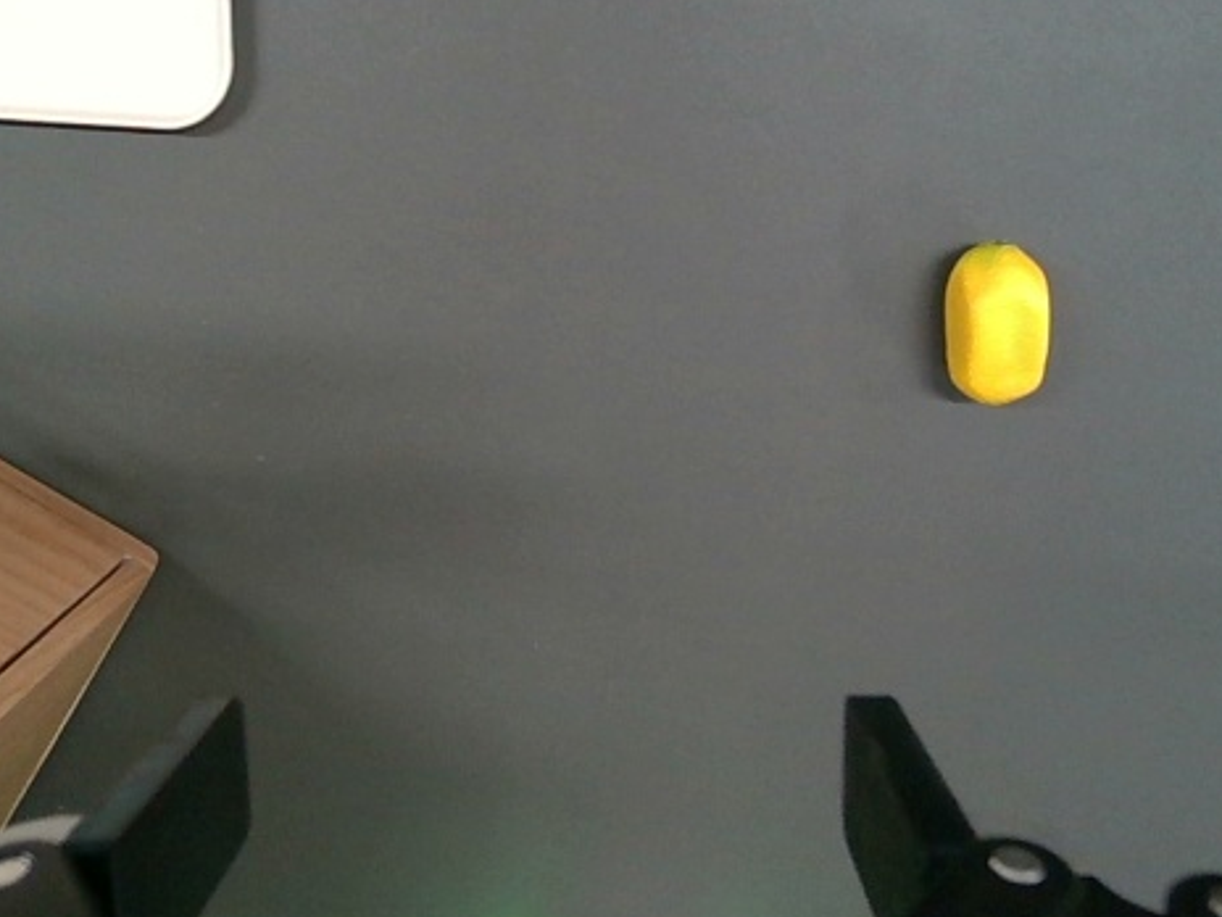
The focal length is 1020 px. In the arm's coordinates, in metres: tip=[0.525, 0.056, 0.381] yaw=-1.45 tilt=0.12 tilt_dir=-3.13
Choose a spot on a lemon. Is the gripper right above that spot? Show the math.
Lemon: pixel (999, 322)
Where the gripper would land: (590, 284)
Gap right in the image: about 0.197 m
Gap up in the image: about -0.015 m
Image right, in the arm's axes = (cos(yaw), sin(yaw)) = (cos(-1.45), sin(-1.45)) = (0.121, -0.993)
Image up, in the arm's axes = (-sin(yaw), cos(yaw)) = (0.993, 0.121)
Move = gap right * image right + gap up * image up = 0.197 * (0.121, -0.993) + (-0.015) * (0.993, 0.121) = (0.009, -0.197) m
New position = tip + move = (0.525, 0.056) + (0.009, -0.197) = (0.534, -0.141) m
Distance to move = sqrt(0.009^2 + (-0.197)^2) = 0.197 m
Lined up (within 0.02 m)? 0.197 >= 0.02, so no
